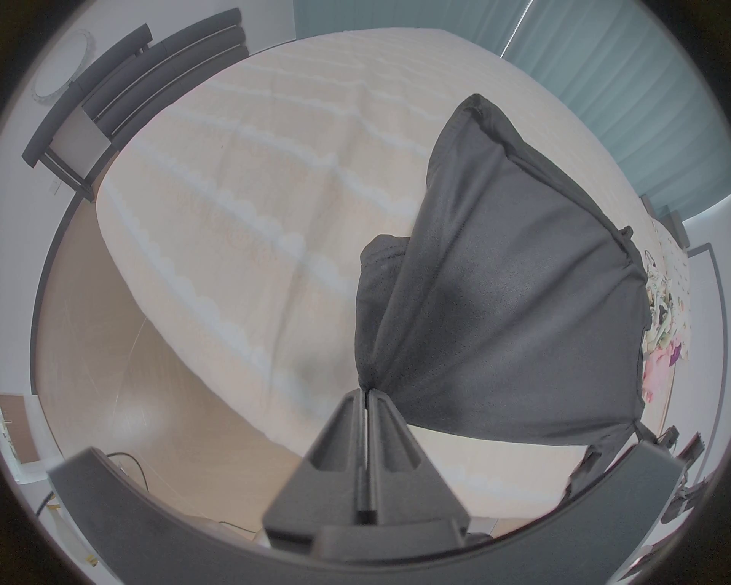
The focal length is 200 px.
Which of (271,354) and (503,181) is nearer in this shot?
(271,354)

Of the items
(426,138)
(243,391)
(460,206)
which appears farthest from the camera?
(426,138)

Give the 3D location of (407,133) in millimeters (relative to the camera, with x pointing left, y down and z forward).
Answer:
(-45, -166, 170)

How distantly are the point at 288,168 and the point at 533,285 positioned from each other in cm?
23.7

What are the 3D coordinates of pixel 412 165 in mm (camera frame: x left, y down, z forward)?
(-44, -116, 160)

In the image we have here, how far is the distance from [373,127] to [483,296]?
0.19 metres

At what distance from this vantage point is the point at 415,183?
15.6 centimetres

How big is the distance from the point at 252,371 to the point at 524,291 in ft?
0.71

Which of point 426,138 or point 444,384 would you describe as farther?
point 426,138

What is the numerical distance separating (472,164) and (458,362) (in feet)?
0.59

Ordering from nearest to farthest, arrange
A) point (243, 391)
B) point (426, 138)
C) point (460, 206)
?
point (243, 391) → point (460, 206) → point (426, 138)

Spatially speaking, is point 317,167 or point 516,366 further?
point 317,167

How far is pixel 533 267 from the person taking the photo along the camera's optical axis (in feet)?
0.47

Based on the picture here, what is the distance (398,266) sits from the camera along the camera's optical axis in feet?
0.44

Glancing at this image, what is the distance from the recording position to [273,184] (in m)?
0.14

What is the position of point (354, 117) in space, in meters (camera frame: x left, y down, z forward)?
(0.010, -0.187, 0.169)

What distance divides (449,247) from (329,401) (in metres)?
0.14

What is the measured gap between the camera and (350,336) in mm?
127

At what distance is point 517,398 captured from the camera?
0.12 m

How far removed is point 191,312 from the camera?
0.12 metres

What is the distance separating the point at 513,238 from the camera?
146mm

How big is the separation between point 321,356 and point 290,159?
0.546ft

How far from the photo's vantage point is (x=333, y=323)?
5.03 inches
